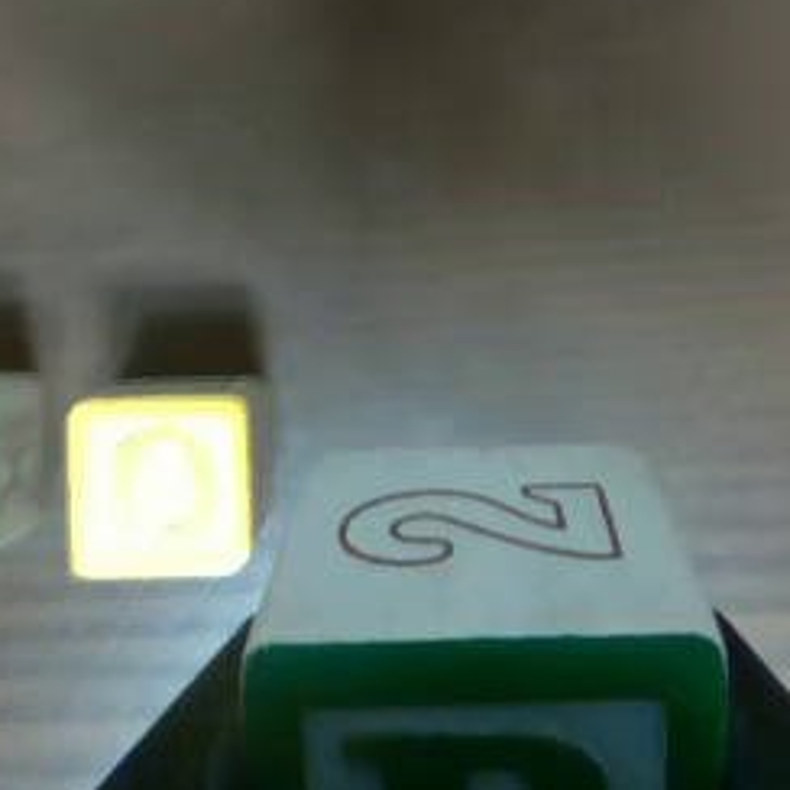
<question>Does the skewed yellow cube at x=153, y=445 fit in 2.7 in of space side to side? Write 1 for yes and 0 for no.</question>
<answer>1</answer>
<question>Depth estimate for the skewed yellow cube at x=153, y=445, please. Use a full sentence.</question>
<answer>The distance between the camera and the skewed yellow cube at x=153, y=445 comes out to 7.0 in.</answer>
